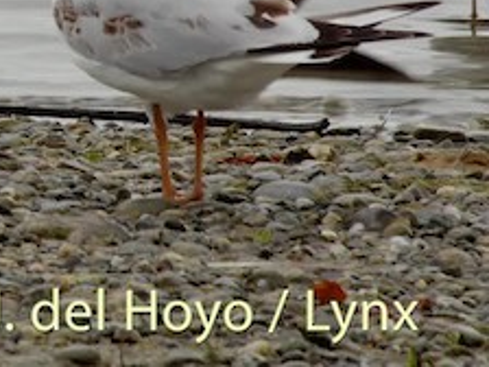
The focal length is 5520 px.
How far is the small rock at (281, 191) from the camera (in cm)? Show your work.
Edge pixels: (254, 190), (315, 194)
Actual span: about 17.4 cm
Apparent span = sqrt((315 - 254)^2 + (194 - 190)^2) = 61 px
Depth = focal length * actual span / apparent span = 5520 * 17.4 / 61 = 1574.6 cm
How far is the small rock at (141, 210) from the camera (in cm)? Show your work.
Edge pixels: (114, 216), (170, 200)
Actual span: about 16.2 cm
Apparent span = sqrt((170 - 114)^2 + (216 - 200)^2) = 58 px
Depth = focal length * actual span / apparent span = 5520 * 16.2 / 58 = 1541.8 cm
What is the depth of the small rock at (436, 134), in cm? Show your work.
Edge pixels: (410, 133), (469, 137)
Actual span: about 20.2 cm
Apparent span = sqrt((469 - 410)^2 + (137 - 133)^2) = 59 px
Depth = focal length * actual span / apparent span = 5520 * 20.2 / 59 = 1889.9 cm
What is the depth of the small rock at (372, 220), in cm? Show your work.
Edge pixels: (353, 218), (397, 218)
Actual span: about 11.9 cm
Apparent span = 397 - 353 = 44 px
Depth = focal length * actual span / apparent span = 5520 * 11.9 / 44 = 1492.9 cm
